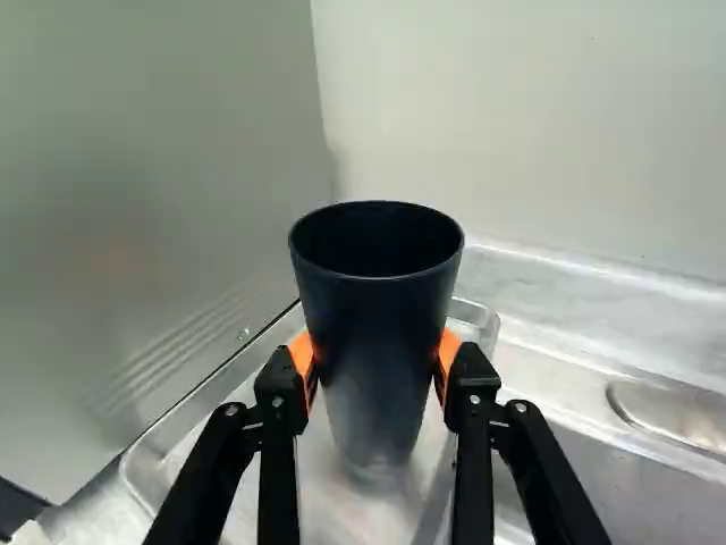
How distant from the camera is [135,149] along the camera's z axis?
167mm

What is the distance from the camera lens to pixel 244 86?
0.215 metres

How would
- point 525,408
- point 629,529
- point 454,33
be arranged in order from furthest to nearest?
point 454,33 → point 629,529 → point 525,408

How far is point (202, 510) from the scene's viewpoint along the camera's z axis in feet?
0.288

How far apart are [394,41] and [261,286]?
11.78 inches

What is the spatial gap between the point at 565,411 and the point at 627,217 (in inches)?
8.07

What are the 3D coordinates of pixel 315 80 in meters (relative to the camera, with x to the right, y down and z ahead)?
(-0.058, -0.207, 0.276)

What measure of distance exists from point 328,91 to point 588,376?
45.5 cm

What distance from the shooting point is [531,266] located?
0.319 metres

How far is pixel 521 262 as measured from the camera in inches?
12.67

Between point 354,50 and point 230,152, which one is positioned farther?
point 354,50

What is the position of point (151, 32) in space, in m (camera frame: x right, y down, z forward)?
(-0.132, -0.149, 0.156)

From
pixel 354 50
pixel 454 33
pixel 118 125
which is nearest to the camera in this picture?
pixel 118 125

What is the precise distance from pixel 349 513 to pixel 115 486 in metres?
0.191

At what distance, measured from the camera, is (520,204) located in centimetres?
31.3

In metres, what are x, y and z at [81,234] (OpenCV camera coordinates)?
(-0.171, -0.028, 0.155)

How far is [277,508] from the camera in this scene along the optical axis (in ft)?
0.276

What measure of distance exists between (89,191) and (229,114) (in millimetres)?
111

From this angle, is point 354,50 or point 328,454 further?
point 354,50

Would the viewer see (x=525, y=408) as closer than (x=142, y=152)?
Yes

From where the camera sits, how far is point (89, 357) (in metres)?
0.174

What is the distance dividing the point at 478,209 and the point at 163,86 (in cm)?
31.6

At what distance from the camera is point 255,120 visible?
0.760ft
